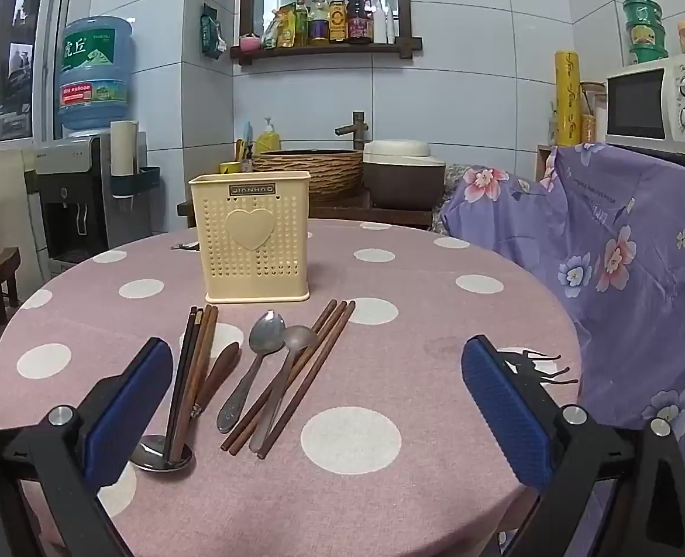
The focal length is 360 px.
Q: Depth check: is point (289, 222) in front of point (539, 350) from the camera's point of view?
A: No.
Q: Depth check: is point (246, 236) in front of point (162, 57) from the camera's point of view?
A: Yes.
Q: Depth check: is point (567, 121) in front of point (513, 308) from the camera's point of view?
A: No.
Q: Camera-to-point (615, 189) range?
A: 72.1 centimeters.
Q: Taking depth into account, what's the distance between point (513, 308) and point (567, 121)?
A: 100.1 centimeters.
